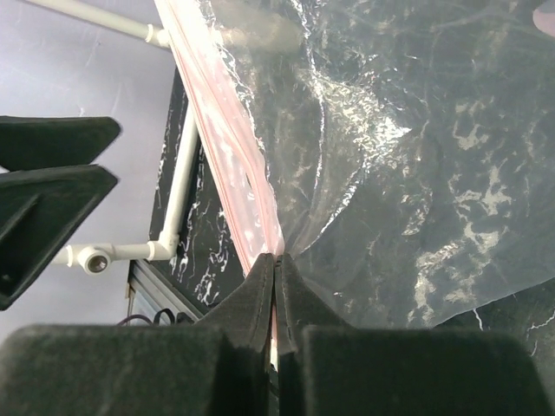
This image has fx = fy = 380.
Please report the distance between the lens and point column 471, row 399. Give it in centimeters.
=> From the lens, point column 471, row 399 is about 3.0 cm away.
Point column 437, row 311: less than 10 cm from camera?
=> nope
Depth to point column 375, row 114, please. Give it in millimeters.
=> In camera coordinates, point column 375, row 114 has a depth of 377 mm.
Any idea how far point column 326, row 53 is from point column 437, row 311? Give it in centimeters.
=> Measured in 3D, the distance from point column 326, row 53 to point column 437, row 311 is 29.8 cm.
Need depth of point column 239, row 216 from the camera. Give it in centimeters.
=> Relative to the camera, point column 239, row 216 sits at a depth of 17.0 cm.
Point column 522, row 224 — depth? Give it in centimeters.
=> The depth of point column 522, row 224 is 27.7 cm.
